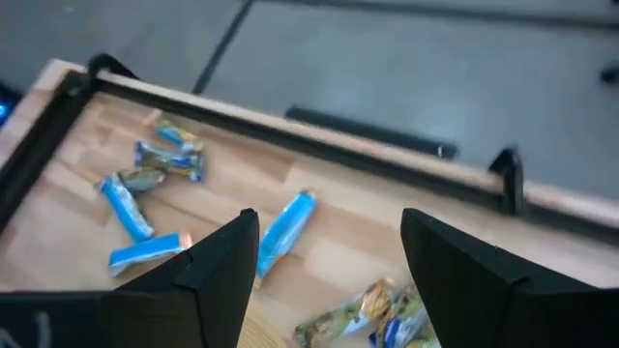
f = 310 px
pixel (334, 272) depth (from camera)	36.6 centimetres
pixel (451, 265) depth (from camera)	7.7 centimetres
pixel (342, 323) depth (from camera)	32.3 centimetres
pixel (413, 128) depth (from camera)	129.9 centimetres
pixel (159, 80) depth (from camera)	182.8 centimetres
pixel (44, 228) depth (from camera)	51.4 centimetres
